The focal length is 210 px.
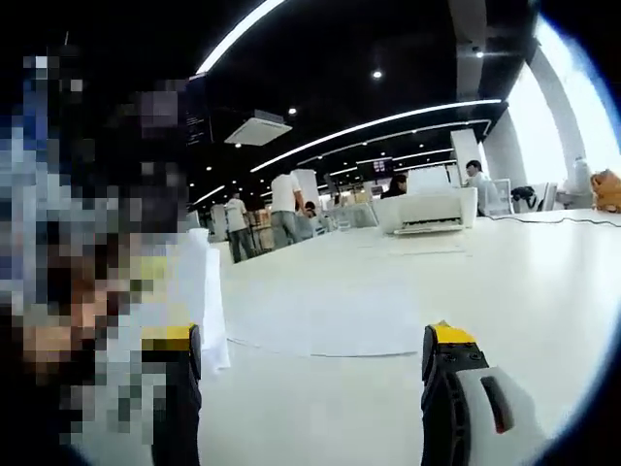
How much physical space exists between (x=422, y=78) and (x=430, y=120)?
6.314ft

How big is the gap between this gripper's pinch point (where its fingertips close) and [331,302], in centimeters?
17.2

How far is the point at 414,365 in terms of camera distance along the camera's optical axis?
12.6cm

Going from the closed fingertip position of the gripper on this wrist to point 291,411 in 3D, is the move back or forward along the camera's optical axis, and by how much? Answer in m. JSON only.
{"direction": "back", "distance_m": 0.022}

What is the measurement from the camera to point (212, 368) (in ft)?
0.522

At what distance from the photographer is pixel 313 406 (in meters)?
0.109

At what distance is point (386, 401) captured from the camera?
9.9cm

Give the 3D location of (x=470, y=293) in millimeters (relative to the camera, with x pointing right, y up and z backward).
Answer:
(211, -77, -203)

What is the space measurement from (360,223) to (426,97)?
356.0 cm

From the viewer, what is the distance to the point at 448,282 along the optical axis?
257mm

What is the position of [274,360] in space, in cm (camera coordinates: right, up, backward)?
(-3.7, -12.4, -17.3)

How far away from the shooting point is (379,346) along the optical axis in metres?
0.167

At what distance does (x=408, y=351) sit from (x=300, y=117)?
159.47 inches

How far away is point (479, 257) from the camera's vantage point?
0.304 metres

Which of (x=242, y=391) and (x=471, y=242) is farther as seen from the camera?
(x=471, y=242)

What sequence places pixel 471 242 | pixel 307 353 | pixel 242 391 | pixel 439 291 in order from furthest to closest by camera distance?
pixel 471 242, pixel 439 291, pixel 307 353, pixel 242 391

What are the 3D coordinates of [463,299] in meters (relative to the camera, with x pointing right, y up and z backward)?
(0.192, -0.080, -0.196)

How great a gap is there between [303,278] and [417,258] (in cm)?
25.7

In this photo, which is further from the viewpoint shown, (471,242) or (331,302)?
(471,242)

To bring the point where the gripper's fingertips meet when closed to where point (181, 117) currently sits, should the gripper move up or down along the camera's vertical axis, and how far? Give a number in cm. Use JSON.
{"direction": "up", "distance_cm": 55.1}

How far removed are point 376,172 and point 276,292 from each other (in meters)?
3.112

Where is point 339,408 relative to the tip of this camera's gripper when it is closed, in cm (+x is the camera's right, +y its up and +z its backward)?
(0.8, -6.5, 2.4)

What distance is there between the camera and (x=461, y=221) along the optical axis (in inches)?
23.94

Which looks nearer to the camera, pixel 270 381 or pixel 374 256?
pixel 270 381

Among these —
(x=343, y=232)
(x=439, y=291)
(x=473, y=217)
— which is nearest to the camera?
(x=439, y=291)

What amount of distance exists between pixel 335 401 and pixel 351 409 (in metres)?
0.015

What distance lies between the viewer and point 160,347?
0.064 meters
